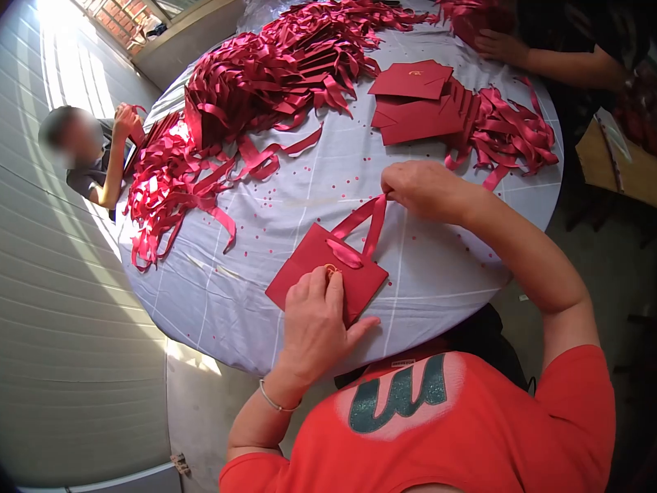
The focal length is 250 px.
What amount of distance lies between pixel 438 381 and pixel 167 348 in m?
1.902

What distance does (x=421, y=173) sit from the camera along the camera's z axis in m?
0.275

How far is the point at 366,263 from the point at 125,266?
2.086ft

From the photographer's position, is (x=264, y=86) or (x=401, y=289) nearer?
(x=401, y=289)

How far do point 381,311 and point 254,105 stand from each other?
504mm

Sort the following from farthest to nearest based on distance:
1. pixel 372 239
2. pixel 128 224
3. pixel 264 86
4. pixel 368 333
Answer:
pixel 128 224, pixel 264 86, pixel 372 239, pixel 368 333

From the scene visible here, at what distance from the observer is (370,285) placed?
35.1 cm

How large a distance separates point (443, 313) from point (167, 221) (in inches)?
23.22

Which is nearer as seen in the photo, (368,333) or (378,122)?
(368,333)

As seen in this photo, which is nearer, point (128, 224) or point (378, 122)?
point (378, 122)

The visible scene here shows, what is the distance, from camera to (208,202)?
0.476 m

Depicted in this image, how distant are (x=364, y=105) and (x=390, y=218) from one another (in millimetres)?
256

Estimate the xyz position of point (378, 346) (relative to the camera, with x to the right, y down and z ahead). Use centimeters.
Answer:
(7.1, 14.1, 33.2)

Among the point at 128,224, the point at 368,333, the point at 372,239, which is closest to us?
the point at 368,333

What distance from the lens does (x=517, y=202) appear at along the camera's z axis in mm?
317

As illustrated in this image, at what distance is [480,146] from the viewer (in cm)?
36.0

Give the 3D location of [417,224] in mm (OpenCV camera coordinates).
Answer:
(131, -32, 358)

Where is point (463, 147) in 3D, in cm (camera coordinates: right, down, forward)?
(23.5, -17.3, 37.1)

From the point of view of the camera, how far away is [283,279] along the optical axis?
0.391m

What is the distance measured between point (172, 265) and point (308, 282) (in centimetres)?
34.7

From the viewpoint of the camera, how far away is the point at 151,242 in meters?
0.500

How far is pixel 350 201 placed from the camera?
1.321 feet

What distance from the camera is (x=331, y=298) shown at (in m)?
0.312
